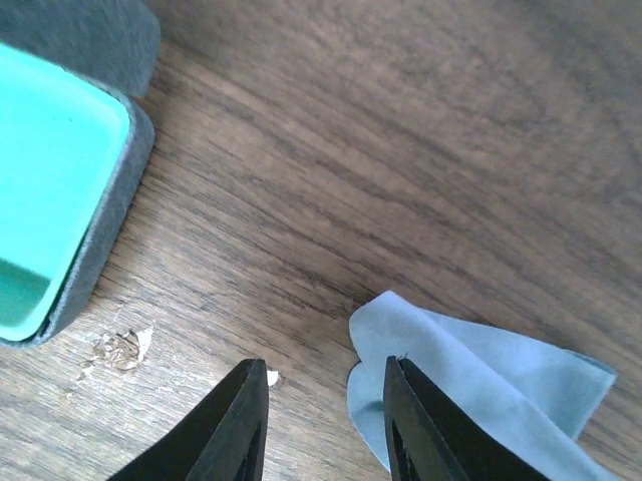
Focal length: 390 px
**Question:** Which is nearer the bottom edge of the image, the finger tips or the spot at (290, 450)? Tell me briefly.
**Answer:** The spot at (290, 450) is closer to the bottom edge than the finger tips.

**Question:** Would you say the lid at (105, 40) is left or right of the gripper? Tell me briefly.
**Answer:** My answer: left.

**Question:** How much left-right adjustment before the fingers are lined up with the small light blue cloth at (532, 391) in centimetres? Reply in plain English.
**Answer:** 6.2 centimetres right to line up with the small light blue cloth.

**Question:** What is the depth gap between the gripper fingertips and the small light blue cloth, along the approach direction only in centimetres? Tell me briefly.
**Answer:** Roughly 1.5 centimetres.

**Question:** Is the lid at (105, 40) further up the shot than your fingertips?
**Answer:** Yes.

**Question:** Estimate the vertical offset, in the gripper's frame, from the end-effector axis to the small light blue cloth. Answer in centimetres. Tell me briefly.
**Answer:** 1.9 centimetres down relative to the gripper axis.

